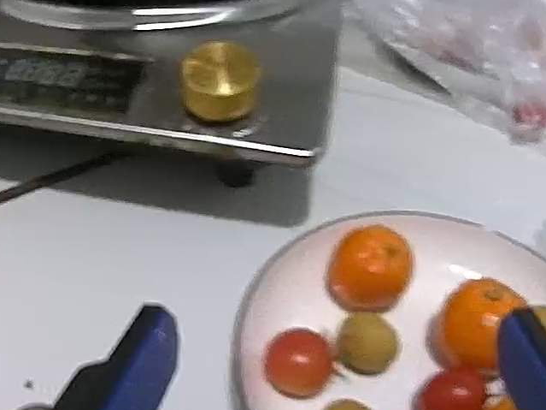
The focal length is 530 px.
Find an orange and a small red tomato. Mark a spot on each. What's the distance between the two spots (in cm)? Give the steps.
Orange: at (371, 263), depth ≈ 23.4 cm
Small red tomato: at (452, 398), depth ≈ 18.9 cm
Gap across the image ≈ 5.6 cm
Depth gap = 23.4 - 18.9 = 4.5 cm
Straight-line distance = √(gap across the image² + depth gap²) = √(5.6² + 4.5²) = 7.2 cm
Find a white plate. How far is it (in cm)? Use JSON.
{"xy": [452, 251], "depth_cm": 27.1}
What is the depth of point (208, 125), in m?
0.253
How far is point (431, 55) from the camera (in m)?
0.450
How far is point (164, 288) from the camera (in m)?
0.249
